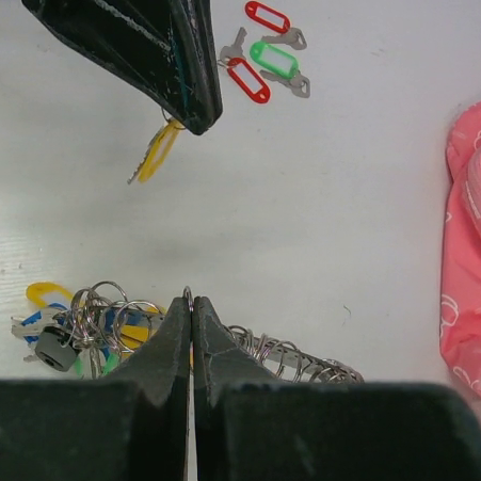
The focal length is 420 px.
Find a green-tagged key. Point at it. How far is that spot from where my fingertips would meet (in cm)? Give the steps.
Where the fingertips would meet: pixel (193, 304), depth ≈ 14.9 cm
Green-tagged key: pixel (268, 55), depth ≈ 38.6 cm
Ahead = object depth - fingertip depth = 38.6 - 14.9 = 23.7 cm
Right of the fingertips ≈ 6.7 cm
Down from the fingertips ≈ -20.5 cm
Straight-line distance = sqrt(ahead^2 + right^2 + down^2) = sqrt(23.7^2 + 6.7^2 + (-20.5)^2) = 32.0 cm
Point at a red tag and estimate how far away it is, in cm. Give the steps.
Pixel: (239, 69)
Edges: (230, 60), (268, 101)
Size in pixels = sqrt((268 - 230)^2 + (101 - 60)^2) = 56 px
Physical size ≈ 5.0 cm
Distance from the camera = focal length * physical size / size in pixels = 420 * 5.0 / 56 = 37.5 cm
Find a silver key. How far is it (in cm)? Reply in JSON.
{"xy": [294, 37], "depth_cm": 40.8}
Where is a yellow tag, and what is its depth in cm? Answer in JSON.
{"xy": [149, 165], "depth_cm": 30.2}
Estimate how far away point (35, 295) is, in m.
0.25
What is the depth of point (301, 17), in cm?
42.1
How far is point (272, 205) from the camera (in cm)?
33.7
